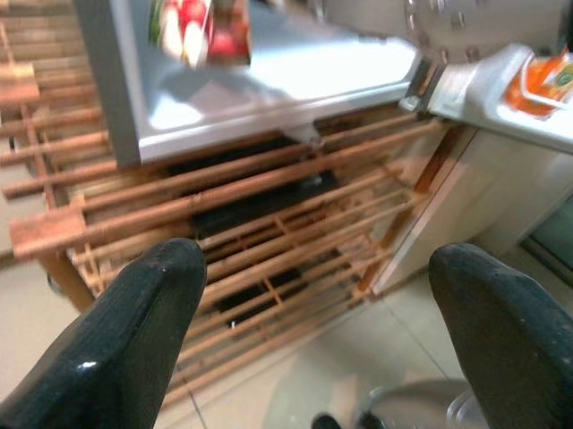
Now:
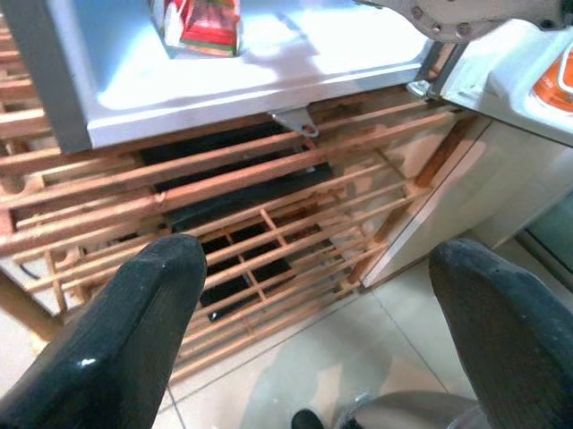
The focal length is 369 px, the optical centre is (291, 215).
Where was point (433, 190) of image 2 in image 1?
[432, 196]
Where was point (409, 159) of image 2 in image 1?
[407, 169]
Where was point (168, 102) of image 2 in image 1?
[200, 122]
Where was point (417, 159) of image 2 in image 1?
[415, 169]
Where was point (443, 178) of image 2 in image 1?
[440, 185]
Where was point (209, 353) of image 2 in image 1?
[229, 362]
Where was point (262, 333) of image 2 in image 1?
[279, 342]
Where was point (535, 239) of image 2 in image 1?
[542, 247]
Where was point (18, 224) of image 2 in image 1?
[88, 222]
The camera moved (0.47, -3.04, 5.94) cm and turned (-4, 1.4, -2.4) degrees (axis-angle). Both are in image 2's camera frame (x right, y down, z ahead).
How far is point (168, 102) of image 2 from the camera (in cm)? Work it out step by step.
In image 1: (200, 122)
Lens distortion: small
With the camera's turn undone = (200, 122) rotated by (4, -1.4, 2.4) degrees = (193, 89)
Shift in x = 193 - 168 = 25 px
Pixels from centre = 193 - 291 = -98 px
Depth = (focal length × move right - pixels from centre × move ahead) / shift = (369 × 0.47 - (-98) × 5.94) / 25 = (173.43 - (-582.12)) / 25 = 755.55 / 25 = 30.2 cm
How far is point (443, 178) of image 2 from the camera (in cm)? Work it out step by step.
In image 1: (440, 185)
Lens distortion: small
With the camera's turn undone = (440, 185) rotated by (4, -1.4, 2.4) degrees = (432, 165)
Shift in y = 165 - 178 = -13 px
Pixels from centre = 165 - 215 = -50 px
Depth = (focal length × move down - pixels from centre × move ahead) / shift = (369 × (-3.04) - (-50) × 5.94) / (-13) = (-1121.76 - (-297)) / (-13) = -824.76 / (-13) = 63.4 cm
